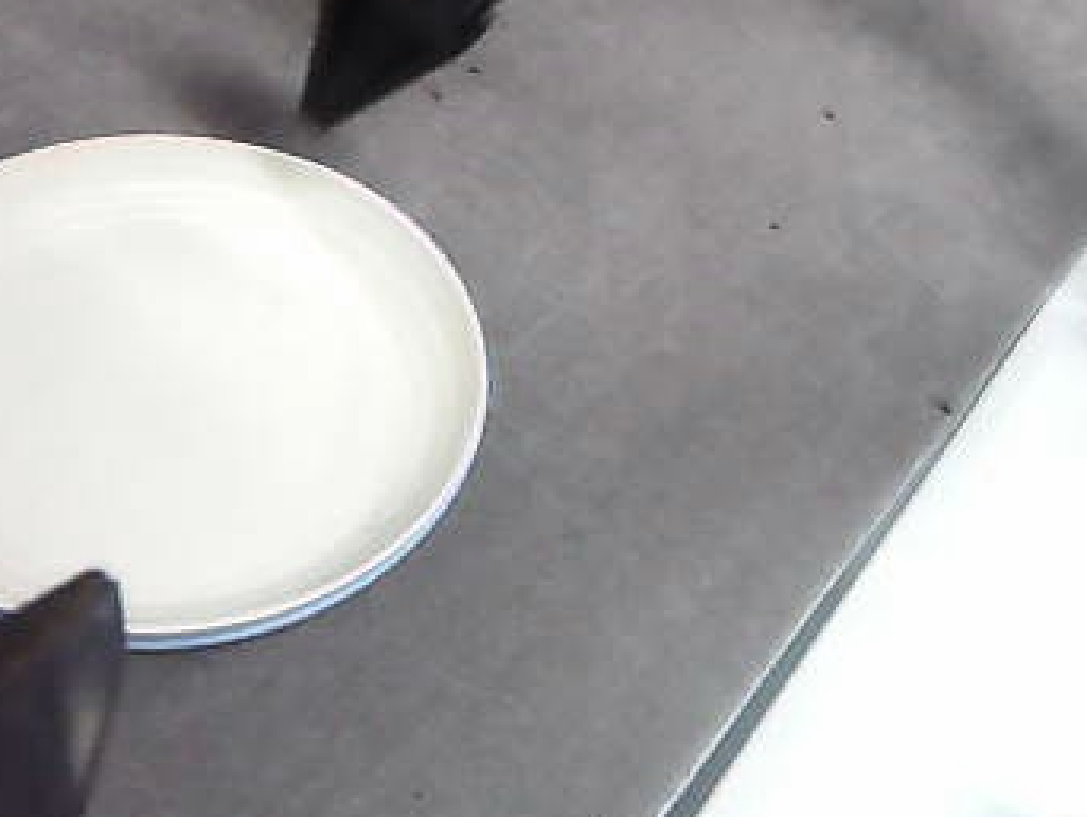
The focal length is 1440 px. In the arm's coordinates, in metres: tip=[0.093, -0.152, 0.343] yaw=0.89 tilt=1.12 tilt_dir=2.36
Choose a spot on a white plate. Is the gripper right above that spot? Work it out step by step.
White plate: at (144, 373)
Spot straight below the gripper: below the image
Gap right in the image ≈ -0.122 m
Gap up in the image ≈ 0.249 m
Image right, in the arm's axes = (cos(yaw), sin(yaw)) = (cos(0.89), sin(0.89)) = (0.629, 0.777)
Image up, in the arm's axes = (-sin(yaw), cos(yaw)) = (-0.777, 0.629)
Move = gap right · image right + gap up · image up = -0.122 · (0.629, 0.777) + 0.249 · (-0.777, 0.629) = (-0.270, 0.062) m
New position = tip + move = (0.093, -0.152) + (-0.270, 0.062) = (-0.177, -0.090) m
Distance to move = √((-0.270)² + 0.062²) = 0.277 m
Lined up (within 0.02 m)? 0.277 ≥ 0.02, so no
